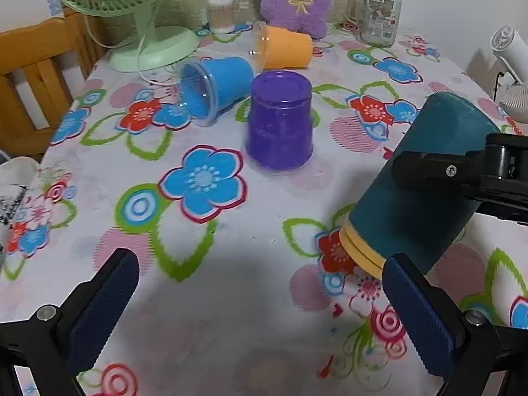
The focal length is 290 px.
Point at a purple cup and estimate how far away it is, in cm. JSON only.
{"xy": [280, 127], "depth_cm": 24.9}
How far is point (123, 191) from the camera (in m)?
0.272
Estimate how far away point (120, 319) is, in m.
0.184
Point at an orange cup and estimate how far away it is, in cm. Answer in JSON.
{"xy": [278, 48], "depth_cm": 38.7}
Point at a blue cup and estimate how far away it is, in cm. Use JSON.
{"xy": [211, 86], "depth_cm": 29.9}
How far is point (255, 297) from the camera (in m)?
0.201
